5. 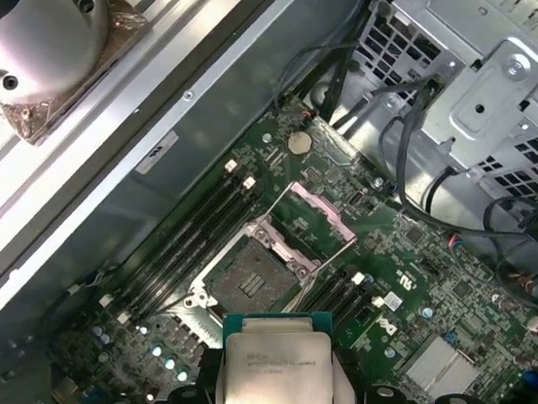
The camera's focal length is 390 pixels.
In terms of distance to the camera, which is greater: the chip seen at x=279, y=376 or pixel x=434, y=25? pixel x=434, y=25
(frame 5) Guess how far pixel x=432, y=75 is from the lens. about 28.8 cm
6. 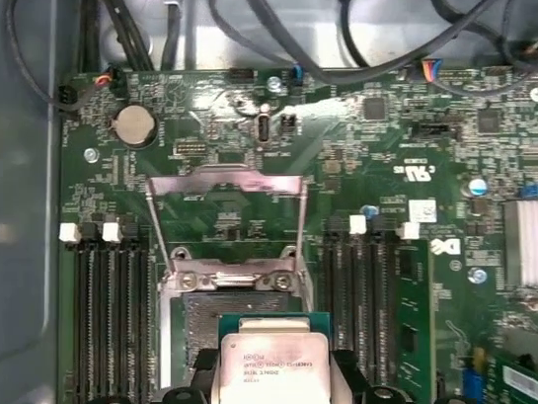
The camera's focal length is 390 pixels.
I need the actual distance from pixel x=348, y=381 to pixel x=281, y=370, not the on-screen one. about 3.3 cm
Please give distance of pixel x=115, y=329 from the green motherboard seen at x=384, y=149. about 16.3 cm
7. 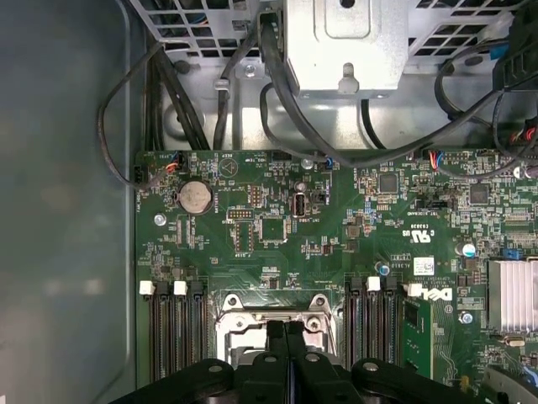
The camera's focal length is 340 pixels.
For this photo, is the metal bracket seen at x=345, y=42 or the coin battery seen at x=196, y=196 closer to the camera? the metal bracket
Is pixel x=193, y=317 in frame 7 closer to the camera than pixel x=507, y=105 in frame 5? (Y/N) Y
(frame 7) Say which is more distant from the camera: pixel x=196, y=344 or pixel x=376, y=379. pixel x=196, y=344
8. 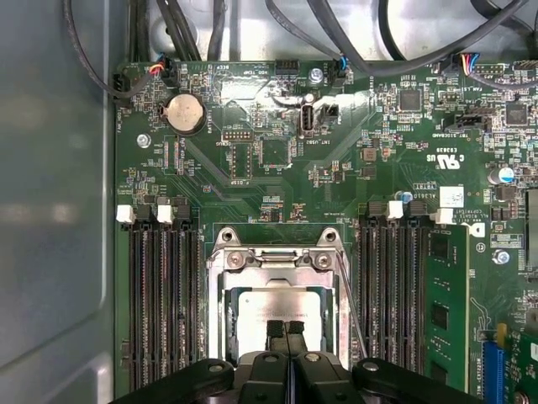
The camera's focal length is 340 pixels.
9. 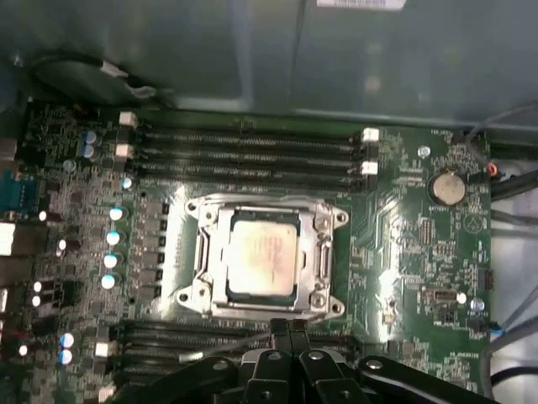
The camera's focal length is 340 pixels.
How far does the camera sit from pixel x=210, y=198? about 20.9 cm
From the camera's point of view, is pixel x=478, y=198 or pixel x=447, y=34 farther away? pixel x=478, y=198
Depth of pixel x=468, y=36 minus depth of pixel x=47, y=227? about -7.9 cm
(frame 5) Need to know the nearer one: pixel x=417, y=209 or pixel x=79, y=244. pixel x=79, y=244
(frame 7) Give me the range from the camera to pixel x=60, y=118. about 14.4 cm
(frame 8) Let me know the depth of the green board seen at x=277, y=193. about 18.2 cm
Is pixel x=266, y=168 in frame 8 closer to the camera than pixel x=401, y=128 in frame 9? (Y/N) Y
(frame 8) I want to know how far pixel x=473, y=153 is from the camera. about 18.1 cm
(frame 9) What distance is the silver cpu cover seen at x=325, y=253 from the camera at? about 20.2 cm
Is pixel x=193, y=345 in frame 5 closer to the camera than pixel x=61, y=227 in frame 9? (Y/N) N
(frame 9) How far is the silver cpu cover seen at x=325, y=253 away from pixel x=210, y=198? about 7.8 cm
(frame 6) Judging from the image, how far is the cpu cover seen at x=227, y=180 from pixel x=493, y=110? about 14.1 cm
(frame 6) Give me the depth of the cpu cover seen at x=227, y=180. about 19.6 cm
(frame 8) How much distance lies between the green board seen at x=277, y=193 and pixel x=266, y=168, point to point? about 1.5 cm
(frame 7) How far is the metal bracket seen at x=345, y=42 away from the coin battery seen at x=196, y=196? about 12.2 cm
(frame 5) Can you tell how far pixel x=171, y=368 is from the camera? about 30.3 cm
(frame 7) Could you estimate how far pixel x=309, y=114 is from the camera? about 22.7 cm
